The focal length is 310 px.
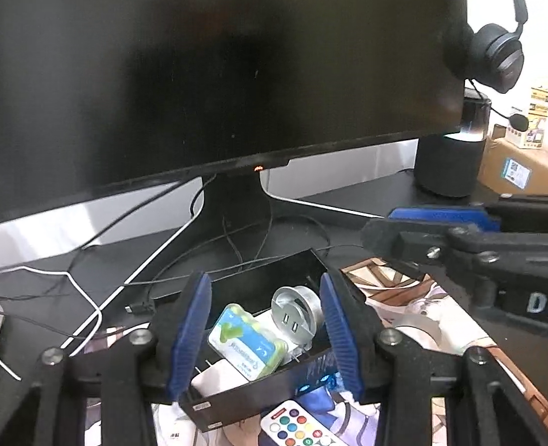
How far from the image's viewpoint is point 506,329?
0.282m

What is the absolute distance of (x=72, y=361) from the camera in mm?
68

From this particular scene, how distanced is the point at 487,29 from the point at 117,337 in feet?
1.986

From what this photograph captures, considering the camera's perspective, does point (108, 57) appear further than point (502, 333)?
No

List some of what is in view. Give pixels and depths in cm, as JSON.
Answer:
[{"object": "white card", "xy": [218, 375], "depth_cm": 25.0}, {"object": "black open box", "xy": [292, 263], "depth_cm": 32.6}, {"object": "round silver USB adapter", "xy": [298, 306], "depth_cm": 27.3}, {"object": "green-and-blue earplug case", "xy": [247, 341], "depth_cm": 27.6}, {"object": "large dark monitor", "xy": [192, 40], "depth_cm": 20.8}, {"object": "black speaker", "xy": [450, 160], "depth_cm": 48.1}]

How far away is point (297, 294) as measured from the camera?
27.0 centimetres

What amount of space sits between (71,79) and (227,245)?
322 mm

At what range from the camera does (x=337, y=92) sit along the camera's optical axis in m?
0.279

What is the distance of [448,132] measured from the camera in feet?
1.207

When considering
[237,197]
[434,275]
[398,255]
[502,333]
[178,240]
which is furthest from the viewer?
[237,197]

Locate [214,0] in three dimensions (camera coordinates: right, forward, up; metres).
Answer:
(-0.047, 0.195, 0.176)

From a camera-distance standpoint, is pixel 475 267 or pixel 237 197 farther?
pixel 237 197

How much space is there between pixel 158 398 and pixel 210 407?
0.543ft

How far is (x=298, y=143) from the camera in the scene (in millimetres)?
293

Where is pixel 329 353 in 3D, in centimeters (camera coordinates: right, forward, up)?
(4.4, 22.7, -10.4)

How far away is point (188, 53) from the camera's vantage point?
213mm

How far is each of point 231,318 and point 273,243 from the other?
0.182 m

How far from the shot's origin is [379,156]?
77.4cm
